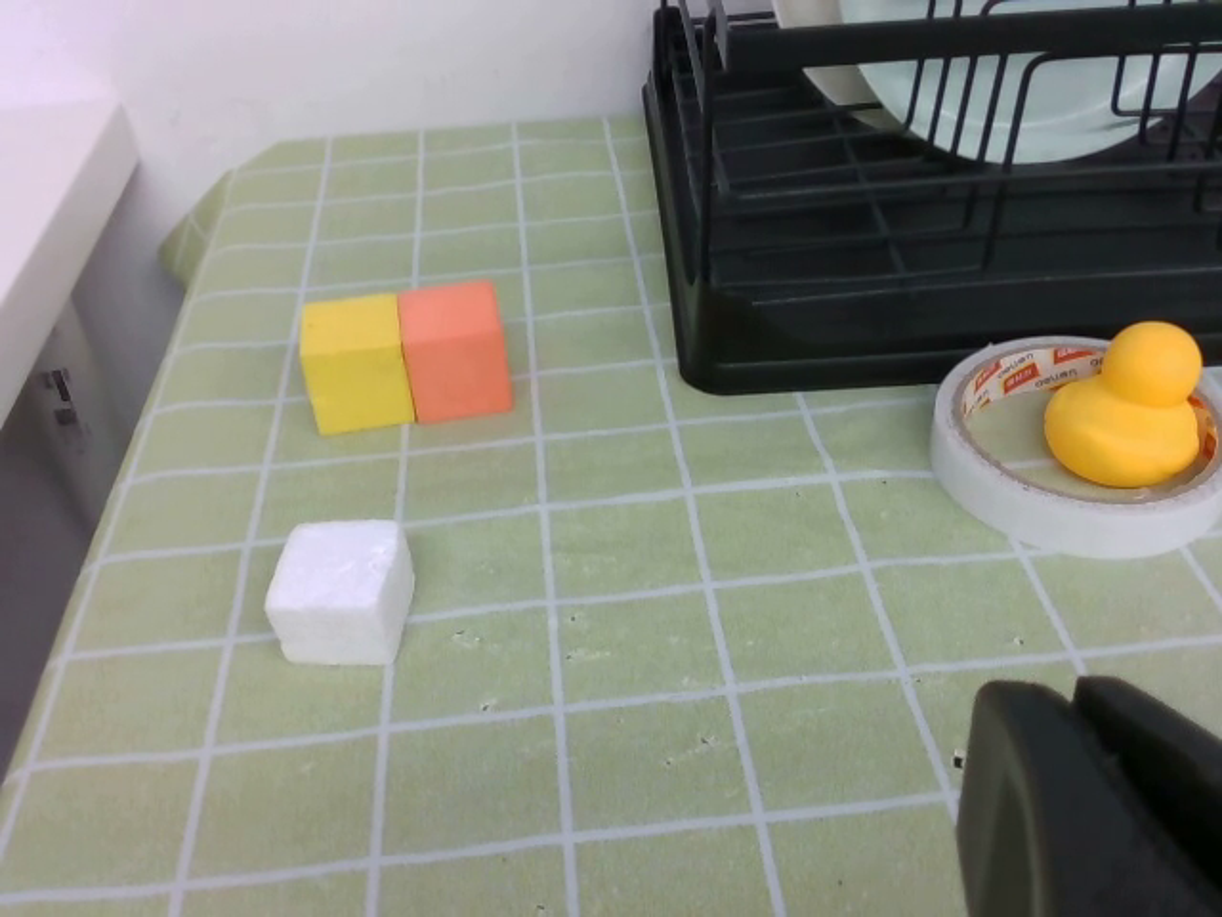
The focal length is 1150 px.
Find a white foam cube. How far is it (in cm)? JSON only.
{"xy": [340, 595], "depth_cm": 34.1}
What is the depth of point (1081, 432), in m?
0.389
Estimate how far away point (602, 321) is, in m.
0.499
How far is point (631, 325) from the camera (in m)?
0.496
